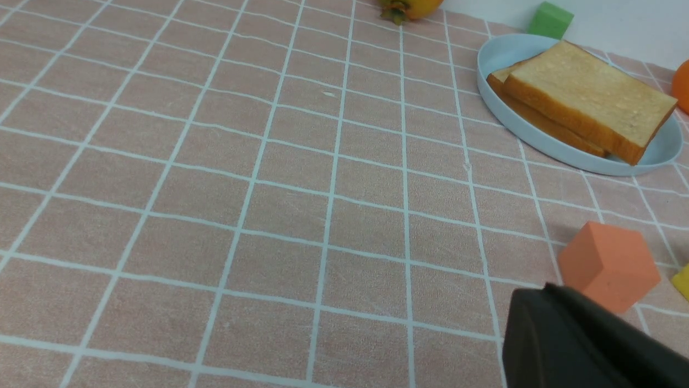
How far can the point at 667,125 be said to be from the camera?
0.434 m

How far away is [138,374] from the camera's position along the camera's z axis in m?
0.210

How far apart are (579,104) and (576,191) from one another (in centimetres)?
7.2

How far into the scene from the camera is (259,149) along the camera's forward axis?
33.9 cm

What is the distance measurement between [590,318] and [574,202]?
0.283m

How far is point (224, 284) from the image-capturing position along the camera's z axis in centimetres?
25.5

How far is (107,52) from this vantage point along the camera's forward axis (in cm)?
36.7

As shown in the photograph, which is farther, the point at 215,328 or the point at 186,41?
the point at 186,41

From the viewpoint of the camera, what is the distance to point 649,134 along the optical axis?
37.8 cm

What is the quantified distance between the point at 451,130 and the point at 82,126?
25.7cm

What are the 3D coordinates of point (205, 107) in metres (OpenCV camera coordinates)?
(-0.098, -0.061, 0.356)

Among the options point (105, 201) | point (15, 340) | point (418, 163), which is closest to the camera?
point (15, 340)

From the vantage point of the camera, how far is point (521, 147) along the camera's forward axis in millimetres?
388

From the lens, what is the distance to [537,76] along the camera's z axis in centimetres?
40.4

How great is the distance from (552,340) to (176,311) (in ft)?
0.617

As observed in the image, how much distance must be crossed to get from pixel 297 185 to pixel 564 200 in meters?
0.192

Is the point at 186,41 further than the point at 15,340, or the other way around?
the point at 186,41

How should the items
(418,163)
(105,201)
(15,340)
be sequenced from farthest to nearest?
(418,163)
(105,201)
(15,340)

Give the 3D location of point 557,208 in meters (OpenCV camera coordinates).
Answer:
(0.150, 0.011, 0.350)

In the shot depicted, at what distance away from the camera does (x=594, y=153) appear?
37.9cm

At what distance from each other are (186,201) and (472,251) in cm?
17.4

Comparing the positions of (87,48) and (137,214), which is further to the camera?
(87,48)

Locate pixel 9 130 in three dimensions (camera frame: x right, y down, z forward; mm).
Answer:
(-189, -36, 284)
